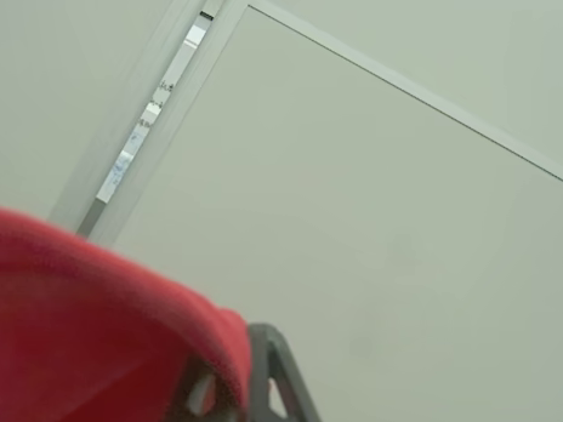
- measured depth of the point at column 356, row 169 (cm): 88.2
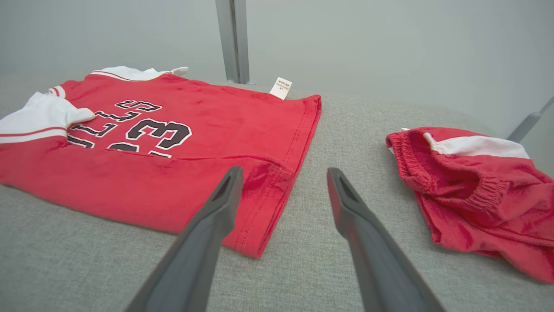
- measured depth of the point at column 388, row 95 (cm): 66.8
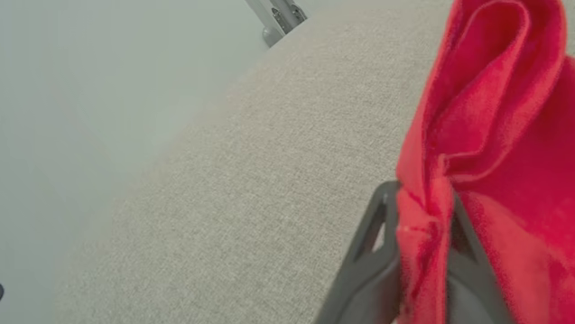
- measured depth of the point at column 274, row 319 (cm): 24.2
